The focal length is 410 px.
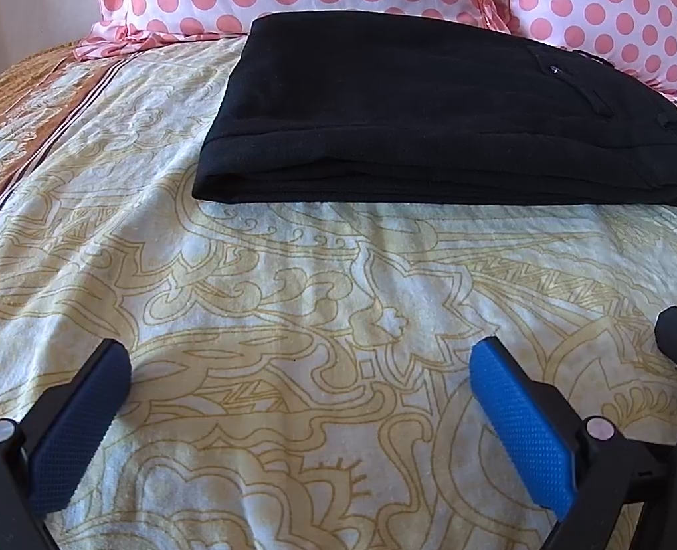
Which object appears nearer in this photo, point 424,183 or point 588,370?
point 588,370

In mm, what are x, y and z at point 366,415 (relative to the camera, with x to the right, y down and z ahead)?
(8, 39, 107)

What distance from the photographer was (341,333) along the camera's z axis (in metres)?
0.13

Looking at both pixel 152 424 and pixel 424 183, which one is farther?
pixel 424 183

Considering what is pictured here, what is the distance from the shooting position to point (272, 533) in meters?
0.08

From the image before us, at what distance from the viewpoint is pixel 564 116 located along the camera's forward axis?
191 mm

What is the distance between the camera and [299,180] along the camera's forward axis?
161 millimetres

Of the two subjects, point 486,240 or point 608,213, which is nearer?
point 486,240

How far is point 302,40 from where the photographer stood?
23.1cm

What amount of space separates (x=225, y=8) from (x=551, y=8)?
388mm

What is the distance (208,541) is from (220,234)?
0.11 meters

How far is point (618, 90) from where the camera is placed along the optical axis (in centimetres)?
23.5

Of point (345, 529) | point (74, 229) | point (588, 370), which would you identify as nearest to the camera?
point (345, 529)

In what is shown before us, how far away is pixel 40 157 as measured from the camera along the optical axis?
19.3cm

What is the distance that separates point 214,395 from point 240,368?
0.01 metres

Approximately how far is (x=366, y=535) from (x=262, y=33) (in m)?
0.27

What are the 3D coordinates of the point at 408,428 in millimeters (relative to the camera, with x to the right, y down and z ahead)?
(20, 42, 105)

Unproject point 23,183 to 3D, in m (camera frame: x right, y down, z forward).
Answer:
(-0.174, -0.047, 0.172)

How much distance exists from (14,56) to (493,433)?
0.81m

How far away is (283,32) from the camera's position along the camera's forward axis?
0.23m

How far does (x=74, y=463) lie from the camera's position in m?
0.07

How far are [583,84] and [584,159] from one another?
4.94 inches

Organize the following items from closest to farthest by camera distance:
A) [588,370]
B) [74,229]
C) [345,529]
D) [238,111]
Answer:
[345,529]
[588,370]
[74,229]
[238,111]
